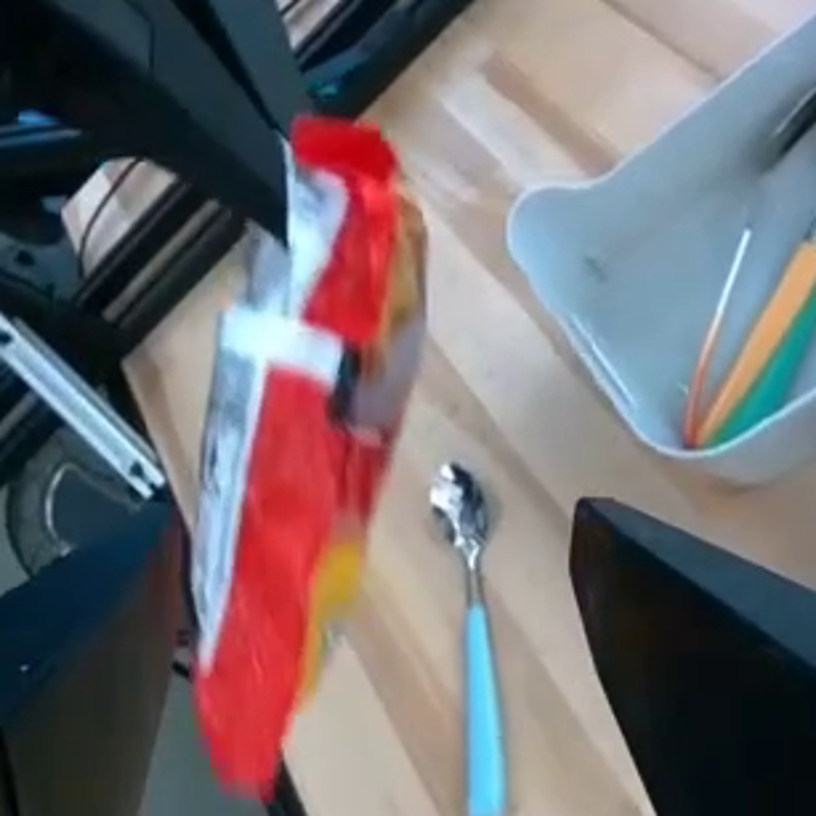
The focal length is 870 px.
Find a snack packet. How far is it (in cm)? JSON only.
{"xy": [320, 338], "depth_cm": 13.4}
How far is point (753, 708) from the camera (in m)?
0.07
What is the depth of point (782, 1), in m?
0.40
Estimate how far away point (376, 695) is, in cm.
41.4
